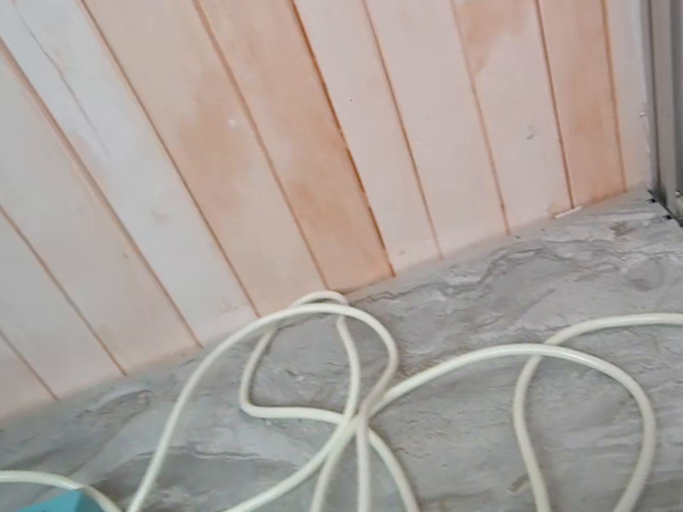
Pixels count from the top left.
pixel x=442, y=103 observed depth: 0.488 meters
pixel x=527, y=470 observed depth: 0.327 meters
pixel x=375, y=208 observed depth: 0.539 meters
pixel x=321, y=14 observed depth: 0.462 meters
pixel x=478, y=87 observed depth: 0.479 meters
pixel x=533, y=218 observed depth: 0.535 meters
